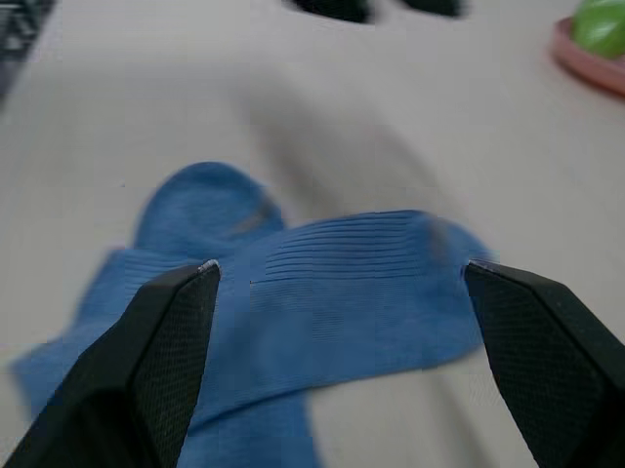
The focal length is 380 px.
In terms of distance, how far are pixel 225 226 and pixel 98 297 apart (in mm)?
65

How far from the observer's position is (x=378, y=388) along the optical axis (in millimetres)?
156

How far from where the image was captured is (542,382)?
0.230ft

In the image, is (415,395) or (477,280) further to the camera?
(415,395)

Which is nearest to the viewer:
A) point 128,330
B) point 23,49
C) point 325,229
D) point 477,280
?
point 128,330

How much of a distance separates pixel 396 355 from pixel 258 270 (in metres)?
0.072

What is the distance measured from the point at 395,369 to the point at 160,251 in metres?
0.119

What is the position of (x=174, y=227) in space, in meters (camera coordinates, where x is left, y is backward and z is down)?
(0.069, -0.190, -0.003)

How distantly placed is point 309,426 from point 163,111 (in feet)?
0.765

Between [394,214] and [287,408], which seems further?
[394,214]

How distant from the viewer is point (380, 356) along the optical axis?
16.1cm

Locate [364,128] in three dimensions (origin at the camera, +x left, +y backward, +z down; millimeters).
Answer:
(-39, -287, -79)

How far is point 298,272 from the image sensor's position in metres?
0.178

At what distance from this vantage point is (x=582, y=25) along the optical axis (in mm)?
397

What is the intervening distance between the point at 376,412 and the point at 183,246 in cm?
11.3

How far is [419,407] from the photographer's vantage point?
0.500 feet

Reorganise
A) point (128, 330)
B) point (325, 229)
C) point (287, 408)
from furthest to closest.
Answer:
point (325, 229) > point (287, 408) > point (128, 330)

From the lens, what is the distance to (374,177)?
0.813 feet

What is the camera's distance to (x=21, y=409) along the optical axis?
136 mm

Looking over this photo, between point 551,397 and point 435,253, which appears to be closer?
point 551,397

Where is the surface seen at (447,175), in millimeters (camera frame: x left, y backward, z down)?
(-92, -259, -40)

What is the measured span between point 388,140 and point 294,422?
0.205 meters

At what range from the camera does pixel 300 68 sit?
34.1cm
